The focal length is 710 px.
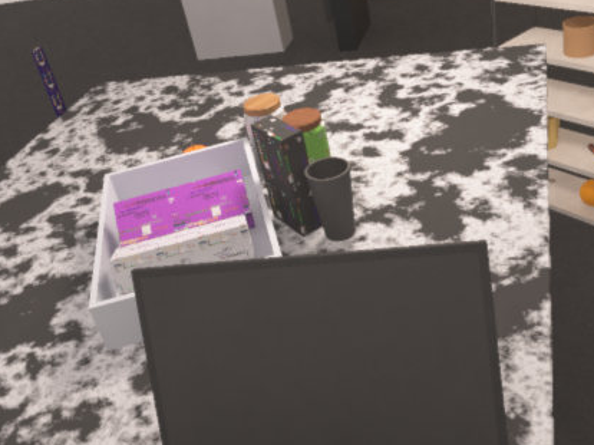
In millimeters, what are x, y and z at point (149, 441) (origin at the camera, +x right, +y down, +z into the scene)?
(-167, 248, 822)

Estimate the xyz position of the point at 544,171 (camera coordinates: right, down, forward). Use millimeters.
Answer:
(380, -79, 1117)

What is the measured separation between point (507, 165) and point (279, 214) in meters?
0.37

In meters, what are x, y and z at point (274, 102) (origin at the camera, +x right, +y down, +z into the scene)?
(-0.038, -0.205, 1.215)

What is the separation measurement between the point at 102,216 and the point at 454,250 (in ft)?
2.11

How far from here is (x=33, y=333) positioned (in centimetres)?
102.8

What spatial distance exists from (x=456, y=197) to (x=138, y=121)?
81.3cm

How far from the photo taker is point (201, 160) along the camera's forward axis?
125.3 centimetres

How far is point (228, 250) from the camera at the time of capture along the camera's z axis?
38.69 inches

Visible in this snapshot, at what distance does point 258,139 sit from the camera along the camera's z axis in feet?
3.51

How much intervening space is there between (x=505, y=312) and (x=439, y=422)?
22.7cm

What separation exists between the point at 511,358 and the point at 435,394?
164 mm

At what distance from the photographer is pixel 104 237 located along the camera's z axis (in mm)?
1075

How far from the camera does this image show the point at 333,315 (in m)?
0.70

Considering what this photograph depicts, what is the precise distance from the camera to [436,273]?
2.205ft

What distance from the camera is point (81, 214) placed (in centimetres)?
129.7

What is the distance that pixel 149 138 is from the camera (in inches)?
59.76

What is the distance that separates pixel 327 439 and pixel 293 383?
0.07m
